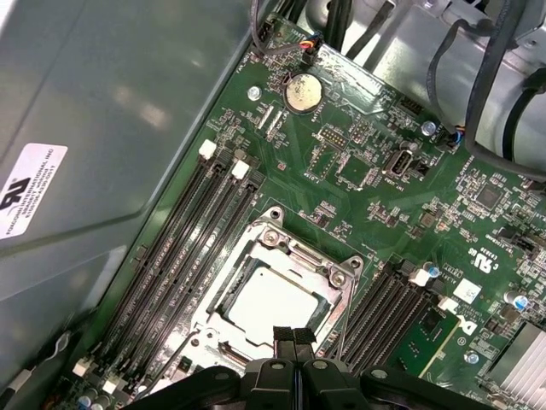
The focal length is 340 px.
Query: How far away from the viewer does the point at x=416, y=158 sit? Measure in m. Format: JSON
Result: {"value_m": 0.192}
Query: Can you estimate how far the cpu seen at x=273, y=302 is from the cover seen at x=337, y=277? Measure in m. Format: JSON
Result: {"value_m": 0.040}
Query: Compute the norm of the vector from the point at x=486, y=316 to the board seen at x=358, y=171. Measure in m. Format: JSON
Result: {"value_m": 0.118}
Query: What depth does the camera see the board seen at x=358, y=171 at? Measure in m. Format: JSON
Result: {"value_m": 0.194}
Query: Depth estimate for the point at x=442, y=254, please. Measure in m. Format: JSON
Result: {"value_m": 0.198}
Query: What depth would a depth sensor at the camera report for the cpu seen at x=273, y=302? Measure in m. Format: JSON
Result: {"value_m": 0.196}
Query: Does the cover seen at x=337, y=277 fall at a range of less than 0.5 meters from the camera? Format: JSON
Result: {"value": true}
